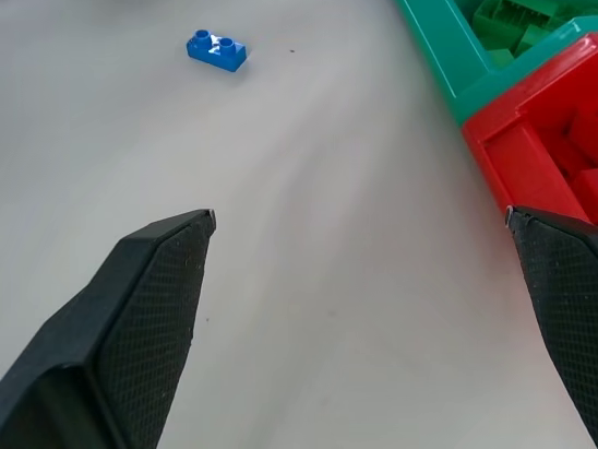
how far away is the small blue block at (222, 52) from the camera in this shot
24.7 centimeters.
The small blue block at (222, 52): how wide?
1.6 centimeters.
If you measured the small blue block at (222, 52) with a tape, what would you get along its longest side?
3.2 centimeters.
